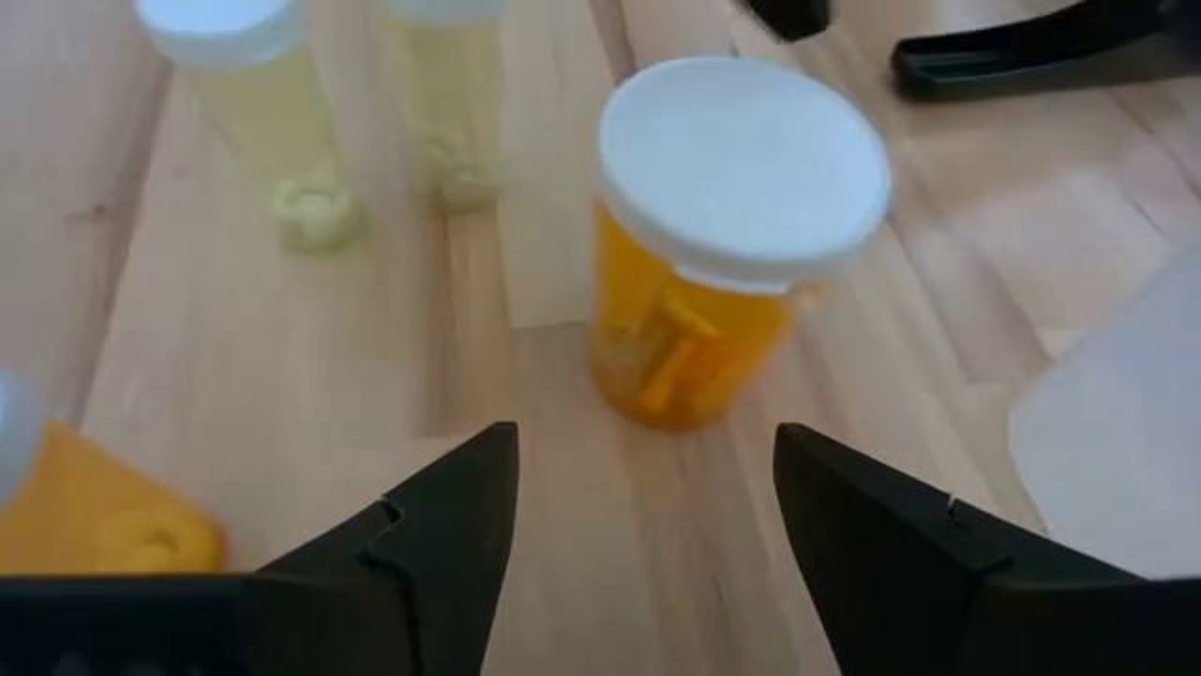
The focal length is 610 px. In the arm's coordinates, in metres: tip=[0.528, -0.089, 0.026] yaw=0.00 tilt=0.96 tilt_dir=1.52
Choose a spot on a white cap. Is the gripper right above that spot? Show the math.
White cap: at (744, 160)
Spot straight below the gripper: (639, 494)
Offset right in the image ≈ 0.008 m
Offset up in the image ≈ 0.028 m
Image right, in the arm's axes = (cos(yaw), sin(yaw)) = (cos(0.00), sin(0.00)) = (1.000, 0.000)
Image up, in the arm's axes = (-sin(yaw), cos(yaw)) = (0.000, 1.000)
Move = offset right · image right + offset up · image up = 0.008 · (1.000, 0.000) + 0.028 · (0.000, 1.000) = (0.008, 0.028) m
New position = tip + move = (0.528, -0.089) + (0.008, 0.028) = (0.536, -0.061) m
Distance to move = √(0.008² + 0.028²) = 0.029 m
Lined up (within 0.02 m)? 0.029 ≥ 0.02, so no
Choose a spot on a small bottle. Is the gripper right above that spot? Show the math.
Small bottle: at (440, 34)
Spot straight below the gripper: (639, 494)
Offset right in the image ≈ -0.045 m
Offset up in the image ≈ 0.073 m
Image right, in the arm's axes = (cos(yaw), sin(yaw)) = (cos(0.00), sin(0.00)) = (1.000, 0.000)
Image up, in the arm's axes = (-sin(yaw), cos(yaw)) = (0.000, 1.000)
Move = offset right · image right + offset up · image up = -0.045 · (1.000, 0.000) + 0.073 · (0.000, 1.000) = (-0.045, 0.073) m
New position = tip + move = (0.528, -0.089) + (-0.045, 0.073) = (0.483, -0.016) m
Distance to move = √((-0.045)² + 0.073²) = 0.086 m
Lined up (within 0.02 m)? 0.086 ≥ 0.02, so no
